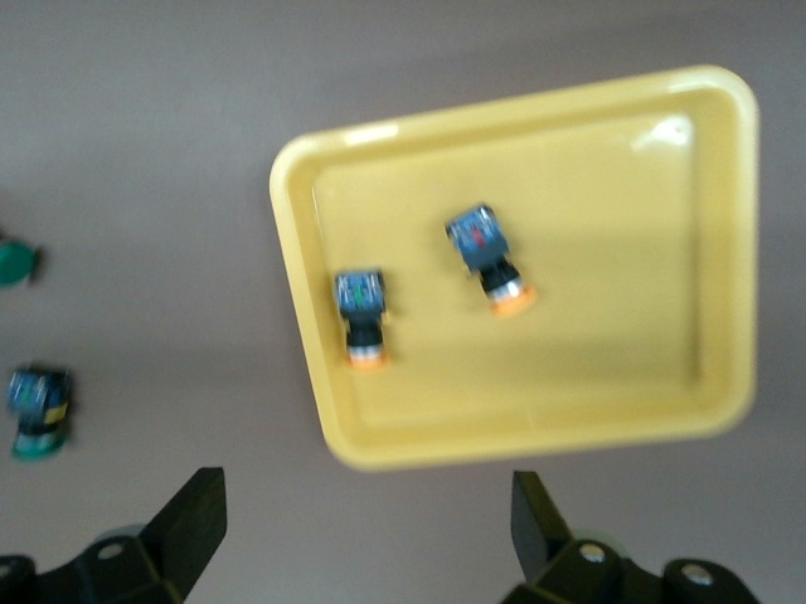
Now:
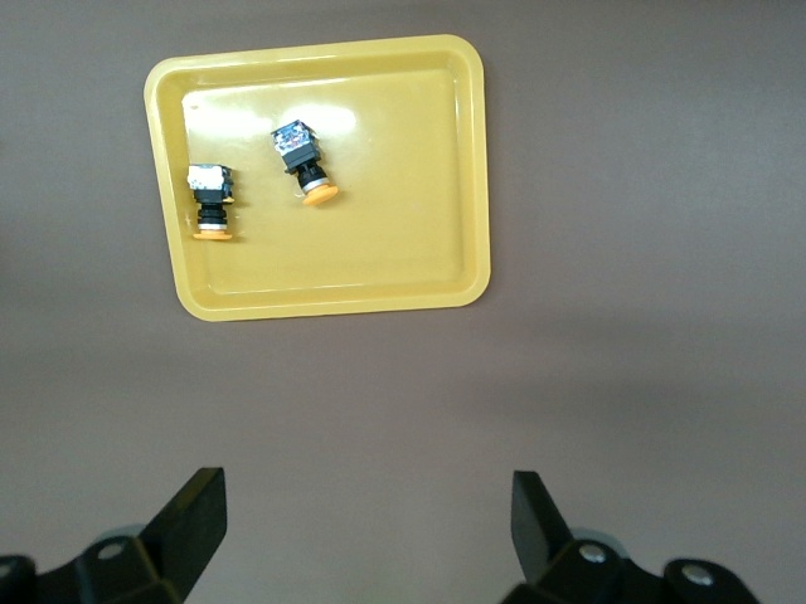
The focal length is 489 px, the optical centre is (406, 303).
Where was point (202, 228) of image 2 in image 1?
[352, 354]
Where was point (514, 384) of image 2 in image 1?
[772, 521]
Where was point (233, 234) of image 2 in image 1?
[389, 351]
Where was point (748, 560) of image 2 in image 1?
out of view
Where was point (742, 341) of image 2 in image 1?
out of view
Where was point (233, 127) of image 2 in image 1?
[386, 214]
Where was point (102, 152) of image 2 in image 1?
[213, 259]
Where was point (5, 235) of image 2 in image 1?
[102, 368]
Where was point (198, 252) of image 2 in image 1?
[347, 381]
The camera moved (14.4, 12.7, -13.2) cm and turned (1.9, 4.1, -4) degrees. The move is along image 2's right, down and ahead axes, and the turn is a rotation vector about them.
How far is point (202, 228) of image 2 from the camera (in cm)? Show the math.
Same point in image 1: (352, 354)
Lens distortion: small
Without the rotation = (352, 354) rotated by (-1.9, -4.1, 4) degrees = (312, 366)
Parallax in y = 366 - 228 = 138 px
Pixels from centre = 366 - 303 = 63 px
Depth = (focal length * move down - pixels from centre * move ahead) / parallax = (489 * 12.7 - 63 * (-13.2)) / 138 = (6210.3 - (-831.6)) / 138 = 7041.9 / 138 = 51.0 cm
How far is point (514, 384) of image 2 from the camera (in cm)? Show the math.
Same point in image 1: (772, 521)
Lens distortion: small
Without the rotation = (772, 521) rotated by (-1.9, -4.1, 4) degrees = (710, 553)
Parallax in x = 710 - 514 = 196 px
Pixels from centre = 710 - 406 = 304 px
Depth = (focal length * move right - pixels from centre * move ahead) / parallax = (489 * 14.4 - 304 * (-13.2)) / 196 = (7041.6 - (-4012.8)) / 196 = 11054.4 / 196 = 56.4 cm
